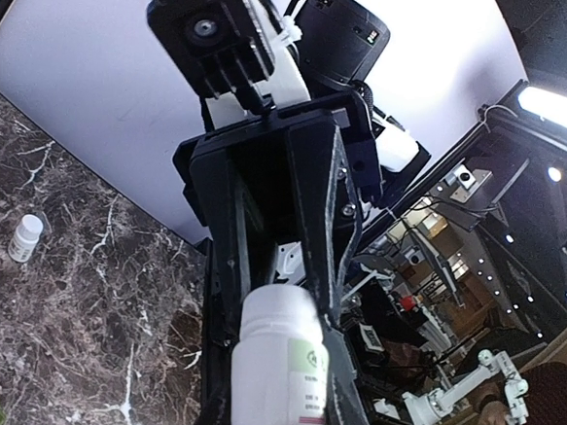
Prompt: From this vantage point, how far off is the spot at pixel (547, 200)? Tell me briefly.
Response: The spot at pixel (547, 200) is at a depth of 322.2 centimeters.

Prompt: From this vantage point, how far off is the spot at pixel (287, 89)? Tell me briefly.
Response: The spot at pixel (287, 89) is at a depth of 15.7 centimeters.

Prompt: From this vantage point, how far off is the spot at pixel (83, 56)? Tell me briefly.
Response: The spot at pixel (83, 56) is at a depth of 54.2 centimeters.

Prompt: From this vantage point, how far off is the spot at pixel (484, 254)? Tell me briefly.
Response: The spot at pixel (484, 254) is at a depth of 487.3 centimeters.

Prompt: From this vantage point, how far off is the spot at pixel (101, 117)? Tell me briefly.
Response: The spot at pixel (101, 117) is at a depth of 60.7 centimeters.

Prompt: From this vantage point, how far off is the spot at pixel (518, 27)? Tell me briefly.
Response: The spot at pixel (518, 27) is at a depth of 208.9 centimeters.

